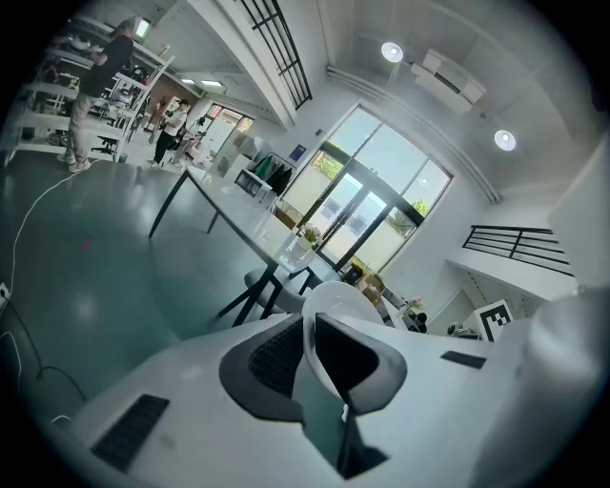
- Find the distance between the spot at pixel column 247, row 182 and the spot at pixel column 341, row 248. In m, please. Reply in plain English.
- The distance of the spot at pixel column 247, row 182 from the spot at pixel column 341, row 248 is about 2.93m.
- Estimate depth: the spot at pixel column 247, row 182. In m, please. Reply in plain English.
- The scene depth at the spot at pixel column 247, row 182 is 3.15m.
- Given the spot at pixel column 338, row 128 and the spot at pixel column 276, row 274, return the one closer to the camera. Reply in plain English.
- Checking the spot at pixel column 338, row 128 against the spot at pixel column 276, row 274, the one with less depth is the spot at pixel column 276, row 274.
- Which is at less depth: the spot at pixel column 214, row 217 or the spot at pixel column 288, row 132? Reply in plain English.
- Comparing the spot at pixel column 214, row 217 with the spot at pixel column 288, row 132, the nearer to the camera is the spot at pixel column 214, row 217.
